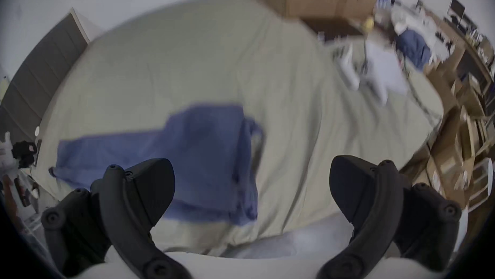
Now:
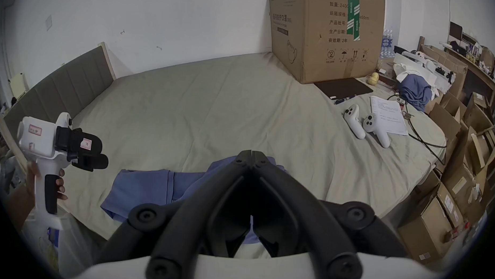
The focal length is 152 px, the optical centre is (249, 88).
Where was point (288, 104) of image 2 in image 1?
[266, 40]
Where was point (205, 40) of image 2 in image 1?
out of view
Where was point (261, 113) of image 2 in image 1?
[232, 50]
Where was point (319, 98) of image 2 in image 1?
[304, 34]
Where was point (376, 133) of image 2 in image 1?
[372, 84]
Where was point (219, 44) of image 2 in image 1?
out of view
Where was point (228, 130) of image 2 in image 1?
[192, 73]
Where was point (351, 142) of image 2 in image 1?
[342, 90]
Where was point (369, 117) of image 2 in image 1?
[364, 65]
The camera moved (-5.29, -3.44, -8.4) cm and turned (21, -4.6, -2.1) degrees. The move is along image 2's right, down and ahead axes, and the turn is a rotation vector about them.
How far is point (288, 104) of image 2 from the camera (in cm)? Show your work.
Match in image 1: (266, 40)
Lens distortion: small
With the camera's turn undone = (266, 40) rotated by (-21, 4.6, 2.1) degrees = (278, 98)
Parallax in x = 278 - 288 = -10 px
Pixels from centre = 278 - 249 = 29 px
Depth = (focal length * move right - pixels from centre * move ahead) / parallax = (152 * (-5.29) - 29 * (-8.4)) / (-10) = (-804.08 - (-243.6)) / (-10) = -560.48 / (-10) = 56.0 cm
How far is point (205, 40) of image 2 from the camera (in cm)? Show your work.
Match in image 1: out of view, so can't triangulate
Depth: about 111.9 cm
